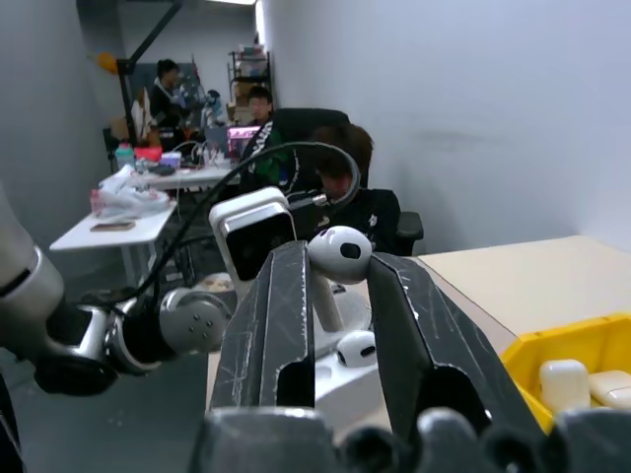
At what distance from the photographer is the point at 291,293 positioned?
0.237 feet

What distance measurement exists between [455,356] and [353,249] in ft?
0.137

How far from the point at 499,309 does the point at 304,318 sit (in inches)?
22.45

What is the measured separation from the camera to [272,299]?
0.070 m

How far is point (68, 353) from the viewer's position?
1.011 feet

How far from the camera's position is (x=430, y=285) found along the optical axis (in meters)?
0.075

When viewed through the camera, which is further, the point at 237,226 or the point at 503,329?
the point at 503,329

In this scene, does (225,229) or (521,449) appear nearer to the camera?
(521,449)

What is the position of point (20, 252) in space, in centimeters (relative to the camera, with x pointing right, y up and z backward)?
(-20.6, -1.2, -27.4)

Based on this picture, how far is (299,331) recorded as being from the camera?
63 millimetres

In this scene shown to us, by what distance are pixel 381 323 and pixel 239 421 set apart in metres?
0.048

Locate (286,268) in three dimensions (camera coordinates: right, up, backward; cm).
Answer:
(-0.5, -0.7, -8.2)

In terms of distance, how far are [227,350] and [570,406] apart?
0.412 meters

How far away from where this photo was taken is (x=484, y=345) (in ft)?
0.209

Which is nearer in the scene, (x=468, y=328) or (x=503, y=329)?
(x=468, y=328)

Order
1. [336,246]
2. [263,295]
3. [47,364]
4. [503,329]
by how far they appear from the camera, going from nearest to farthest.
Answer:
1. [263,295]
2. [336,246]
3. [47,364]
4. [503,329]

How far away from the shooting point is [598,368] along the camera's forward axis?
0.396 meters

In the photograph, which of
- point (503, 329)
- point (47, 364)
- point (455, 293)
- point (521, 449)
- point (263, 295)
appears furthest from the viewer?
point (455, 293)

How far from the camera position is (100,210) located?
1558 millimetres

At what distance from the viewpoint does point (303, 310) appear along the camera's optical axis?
0.067 metres

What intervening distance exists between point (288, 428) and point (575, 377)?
0.416m

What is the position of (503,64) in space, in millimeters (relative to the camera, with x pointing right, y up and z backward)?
(467, 413, -930)

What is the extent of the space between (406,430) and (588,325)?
1.349 ft
